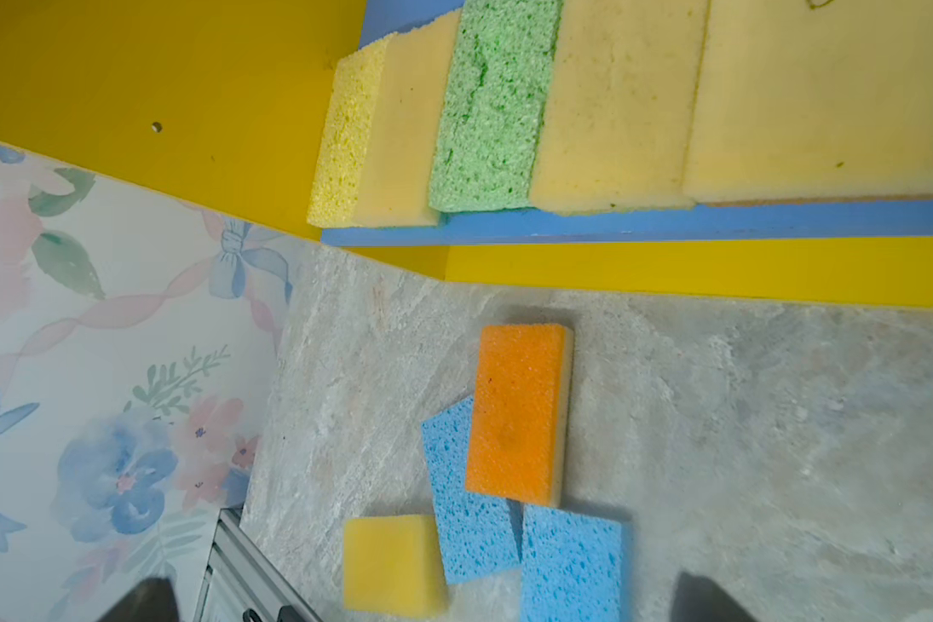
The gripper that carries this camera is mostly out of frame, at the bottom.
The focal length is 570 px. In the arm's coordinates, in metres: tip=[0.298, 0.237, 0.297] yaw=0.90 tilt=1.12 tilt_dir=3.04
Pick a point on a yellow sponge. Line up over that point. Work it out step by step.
Yellow sponge: pixel (390, 546)
Spot straight below the gripper: (860, 556)
Gap right in the image ~ -0.326 m
Gap up in the image ~ 0.004 m
Image right, in the arm's axes = (cos(yaw), sin(yaw)) = (cos(0.90), sin(0.90)) = (0.622, 0.783)
Image up, in the arm's axes = (-sin(yaw), cos(yaw)) = (-0.783, 0.622)
Move = gap right * image right + gap up * image up = -0.326 * (0.622, 0.783) + 0.004 * (-0.783, 0.622) = (-0.206, -0.253) m
New position = tip + move = (0.298, 0.237) + (-0.206, -0.253) = (0.092, -0.016) m
Length of the move = sqrt((-0.206)**2 + (-0.253)**2) = 0.326 m
Lined up already (within 0.02 m)? 0.326 >= 0.02, so no
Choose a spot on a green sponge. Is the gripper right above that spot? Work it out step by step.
Green sponge: pixel (509, 14)
Spot straight below the gripper: (860, 556)
Gap right in the image ~ -0.052 m
Gap up in the image ~ 0.241 m
Image right, in the arm's axes = (cos(yaw), sin(yaw)) = (cos(0.90), sin(0.90)) = (0.622, 0.783)
Image up, in the arm's axes = (-sin(yaw), cos(yaw)) = (-0.783, 0.622)
Move = gap right * image right + gap up * image up = -0.052 * (0.622, 0.783) + 0.241 * (-0.783, 0.622) = (-0.221, 0.109) m
New position = tip + move = (0.298, 0.237) + (-0.221, 0.109) = (0.077, 0.346) m
Length of the move = sqrt((-0.221)**2 + 0.109**2) = 0.246 m
Lined up (within 0.02 m)? 0.246 >= 0.02, so no
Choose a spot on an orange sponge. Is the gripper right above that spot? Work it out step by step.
Orange sponge: pixel (521, 400)
Spot straight below the gripper: (860, 556)
Gap right in the image ~ -0.174 m
Gap up in the image ~ 0.094 m
Image right, in the arm's axes = (cos(yaw), sin(yaw)) = (cos(0.90), sin(0.90)) = (0.622, 0.783)
Image up, in the arm's axes = (-sin(yaw), cos(yaw)) = (-0.783, 0.622)
Move = gap right * image right + gap up * image up = -0.174 * (0.622, 0.783) + 0.094 * (-0.783, 0.622) = (-0.182, -0.078) m
New position = tip + move = (0.298, 0.237) + (-0.182, -0.078) = (0.116, 0.159) m
Length of the move = sqrt((-0.182)**2 + (-0.078)**2) = 0.198 m
Lined up (within 0.02 m)? 0.198 >= 0.02, so no
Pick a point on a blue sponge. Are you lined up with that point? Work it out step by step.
Blue sponge: pixel (572, 620)
Spot straight below the gripper: (860, 556)
Gap right in the image ~ -0.161 m
Gap up in the image ~ -0.036 m
Image right, in the arm's axes = (cos(yaw), sin(yaw)) = (cos(0.90), sin(0.90)) = (0.622, 0.783)
Image up, in the arm's axes = (-sin(yaw), cos(yaw)) = (-0.783, 0.622)
Move = gap right * image right + gap up * image up = -0.161 * (0.622, 0.783) + (-0.036) * (-0.783, 0.622) = (-0.072, -0.148) m
New position = tip + move = (0.298, 0.237) + (-0.072, -0.148) = (0.226, 0.089) m
Length of the move = sqrt((-0.072)**2 + (-0.148)**2) = 0.165 m
Lined up (within 0.02 m)? 0.165 >= 0.02, so no
